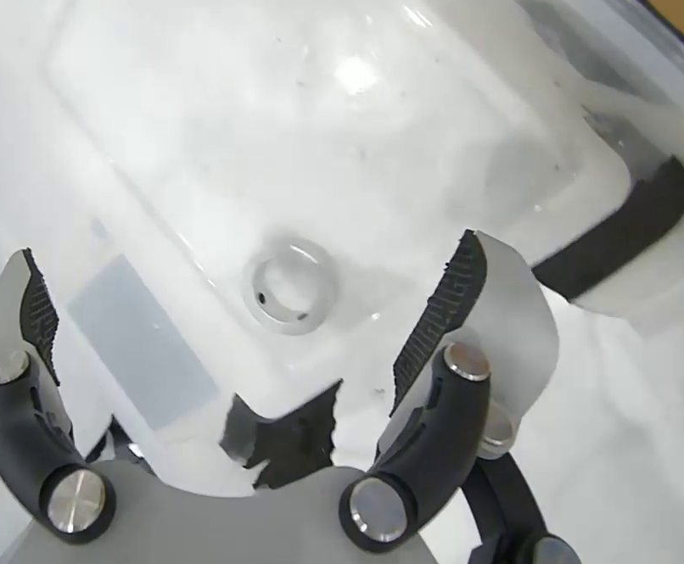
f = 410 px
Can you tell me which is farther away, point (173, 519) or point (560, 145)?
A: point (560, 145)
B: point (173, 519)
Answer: A: point (560, 145)
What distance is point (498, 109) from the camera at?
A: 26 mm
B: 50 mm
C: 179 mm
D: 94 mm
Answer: C: 179 mm
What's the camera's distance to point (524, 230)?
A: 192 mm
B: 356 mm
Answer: A: 192 mm
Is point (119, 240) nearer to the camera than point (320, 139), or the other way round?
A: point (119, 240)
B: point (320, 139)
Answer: B: point (320, 139)
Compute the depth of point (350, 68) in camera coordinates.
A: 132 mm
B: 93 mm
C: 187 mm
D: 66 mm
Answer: C: 187 mm
